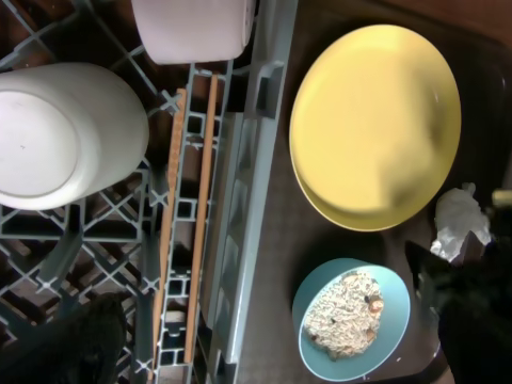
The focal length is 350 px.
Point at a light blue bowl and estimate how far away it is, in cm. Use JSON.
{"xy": [336, 266], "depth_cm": 32.9}
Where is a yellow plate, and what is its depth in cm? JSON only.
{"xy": [377, 116], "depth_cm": 32.8}
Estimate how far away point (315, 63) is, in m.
0.282
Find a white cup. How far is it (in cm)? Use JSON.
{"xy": [47, 124], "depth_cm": 13.8}
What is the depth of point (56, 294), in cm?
26.7
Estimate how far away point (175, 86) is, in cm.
25.7
